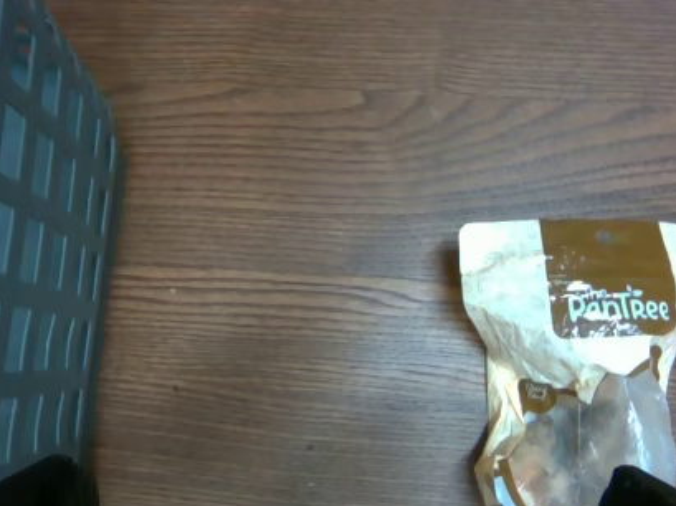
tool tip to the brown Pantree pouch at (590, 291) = 22 cm
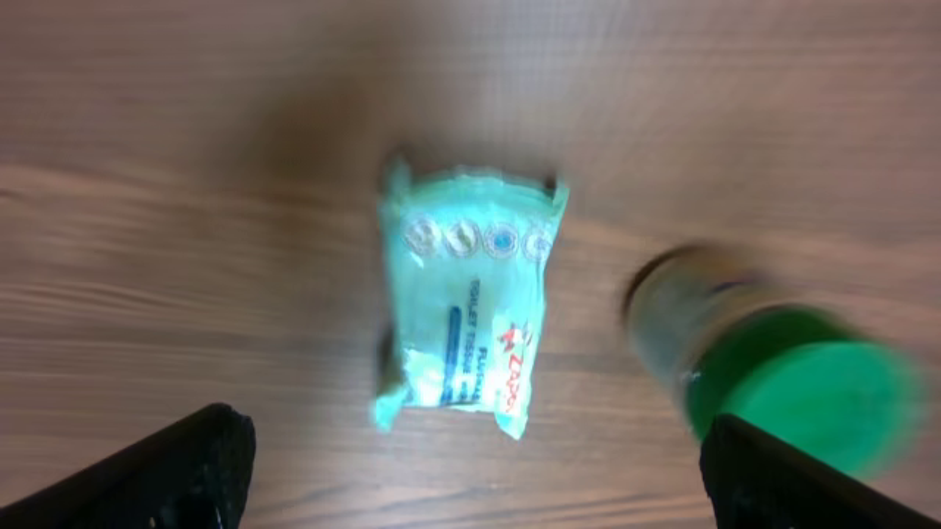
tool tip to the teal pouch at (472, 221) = 10 cm
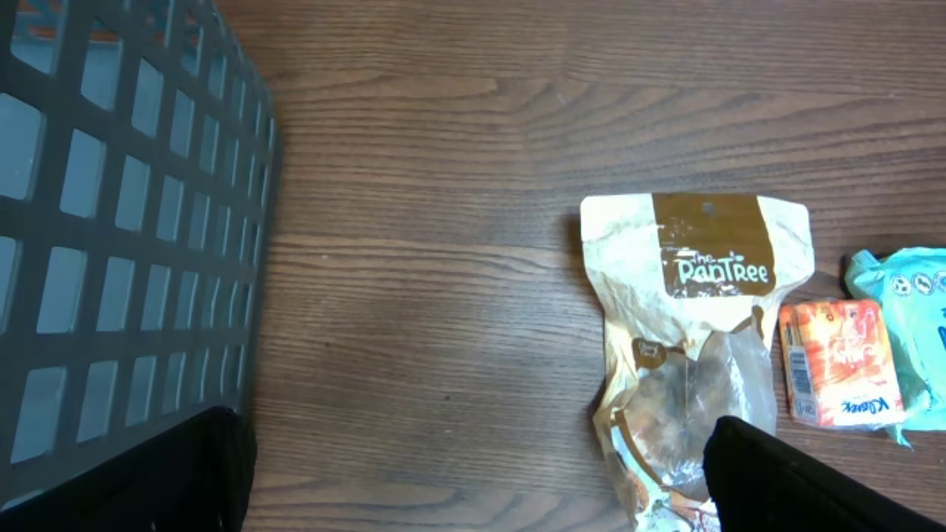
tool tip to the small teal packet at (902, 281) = 34 cm
